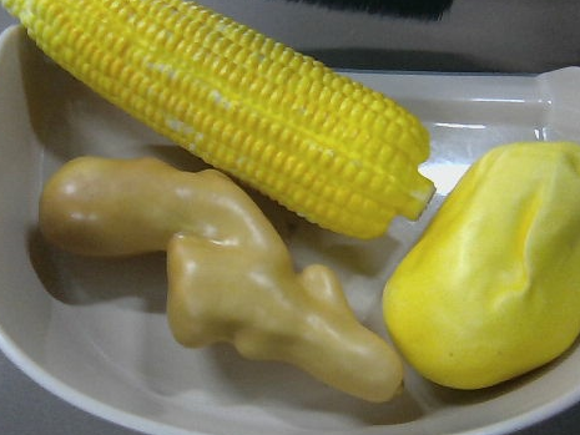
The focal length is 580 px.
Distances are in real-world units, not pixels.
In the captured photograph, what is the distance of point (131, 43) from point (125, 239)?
70mm

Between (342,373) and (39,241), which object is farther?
(39,241)

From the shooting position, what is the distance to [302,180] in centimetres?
20.3

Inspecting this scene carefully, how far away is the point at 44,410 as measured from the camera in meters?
0.246

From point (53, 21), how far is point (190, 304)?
115 mm

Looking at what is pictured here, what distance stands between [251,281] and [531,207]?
3.53 inches

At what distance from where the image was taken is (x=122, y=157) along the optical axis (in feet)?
0.772

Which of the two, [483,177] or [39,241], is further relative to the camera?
[39,241]

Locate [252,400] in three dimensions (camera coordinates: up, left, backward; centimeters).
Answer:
(-6.4, 1.3, -20.0)

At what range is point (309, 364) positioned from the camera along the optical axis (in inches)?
7.13

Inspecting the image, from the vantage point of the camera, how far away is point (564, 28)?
1.274 ft

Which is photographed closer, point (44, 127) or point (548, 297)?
point (548, 297)

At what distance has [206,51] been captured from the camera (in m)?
0.206

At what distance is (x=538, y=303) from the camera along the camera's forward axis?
17.4 cm

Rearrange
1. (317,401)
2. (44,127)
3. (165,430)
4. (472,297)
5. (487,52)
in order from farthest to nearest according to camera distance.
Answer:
(487,52) → (44,127) → (317,401) → (472,297) → (165,430)

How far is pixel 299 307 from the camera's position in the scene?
181 mm

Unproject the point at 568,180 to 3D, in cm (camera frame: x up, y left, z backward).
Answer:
(1.2, -8.6, -18.2)

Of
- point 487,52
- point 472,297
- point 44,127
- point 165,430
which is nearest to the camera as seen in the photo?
point 165,430

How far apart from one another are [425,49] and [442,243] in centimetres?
21.9

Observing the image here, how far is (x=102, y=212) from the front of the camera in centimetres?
19.6

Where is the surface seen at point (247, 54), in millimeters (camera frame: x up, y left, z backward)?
(58, 15, -208)

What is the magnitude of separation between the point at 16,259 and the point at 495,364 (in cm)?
16.0
